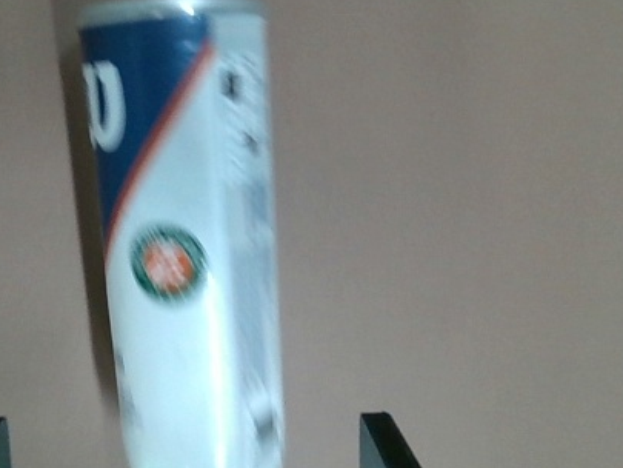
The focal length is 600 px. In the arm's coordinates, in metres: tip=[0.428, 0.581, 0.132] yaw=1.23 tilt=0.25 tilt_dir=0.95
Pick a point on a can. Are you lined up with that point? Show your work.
Can: pixel (182, 296)
Spot straight below the gripper: (150, 324)
Offset right in the picture ≈ 0.011 m
Offset up in the picture ≈ 0.013 m
Picture right, in the arm's axes = (cos(yaw), sin(yaw)) = (cos(1.23), sin(1.23)) = (0.334, 0.942)
Picture up, in the arm's axes = (-sin(yaw), cos(yaw)) = (-0.942, 0.334)
Move = offset right × picture right + offset up × picture up = 0.011 × (0.334, 0.942) + 0.013 × (-0.942, 0.334) = (-0.009, 0.015) m
New position = tip + move = (0.428, 0.581) + (-0.009, 0.015) = (0.419, 0.596) m
Distance to move = √((-0.009)² + 0.015²) = 0.017 m
Lined up (within 0.02 m)? 0.017 < 0.02, so yes
